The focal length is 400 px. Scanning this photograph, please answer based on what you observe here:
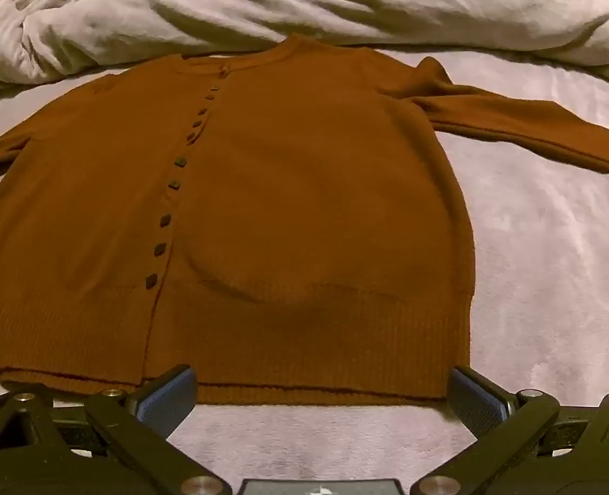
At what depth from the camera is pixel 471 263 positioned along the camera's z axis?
27.0 centimetres

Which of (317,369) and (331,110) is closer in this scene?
(317,369)

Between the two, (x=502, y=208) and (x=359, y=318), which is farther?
(x=502, y=208)

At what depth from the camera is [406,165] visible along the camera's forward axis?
0.34m

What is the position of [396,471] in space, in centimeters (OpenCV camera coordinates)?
(5.2, 12.8, 20.2)

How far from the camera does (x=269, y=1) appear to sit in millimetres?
532

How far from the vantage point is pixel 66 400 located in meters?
0.21

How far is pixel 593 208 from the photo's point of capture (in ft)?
1.02

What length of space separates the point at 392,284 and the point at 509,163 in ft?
0.66

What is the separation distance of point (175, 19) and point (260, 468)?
2.019 ft

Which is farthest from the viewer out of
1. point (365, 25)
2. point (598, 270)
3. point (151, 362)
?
point (365, 25)

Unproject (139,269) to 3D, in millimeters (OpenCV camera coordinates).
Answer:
(-116, 14, 267)

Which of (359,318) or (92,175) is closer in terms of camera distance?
(359,318)

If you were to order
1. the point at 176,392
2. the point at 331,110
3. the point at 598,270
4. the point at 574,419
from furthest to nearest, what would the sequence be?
1. the point at 331,110
2. the point at 598,270
3. the point at 176,392
4. the point at 574,419

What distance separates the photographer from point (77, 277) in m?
0.26

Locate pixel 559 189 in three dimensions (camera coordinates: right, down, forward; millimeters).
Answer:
(244, -60, 330)

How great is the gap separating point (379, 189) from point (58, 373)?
0.888ft

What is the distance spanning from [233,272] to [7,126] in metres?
0.53

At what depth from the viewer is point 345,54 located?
1.674 ft

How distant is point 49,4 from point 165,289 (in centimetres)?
89.3

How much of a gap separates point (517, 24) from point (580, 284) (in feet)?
1.55

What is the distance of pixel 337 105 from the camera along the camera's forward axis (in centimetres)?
39.8

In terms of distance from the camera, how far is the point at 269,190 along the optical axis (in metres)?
0.31
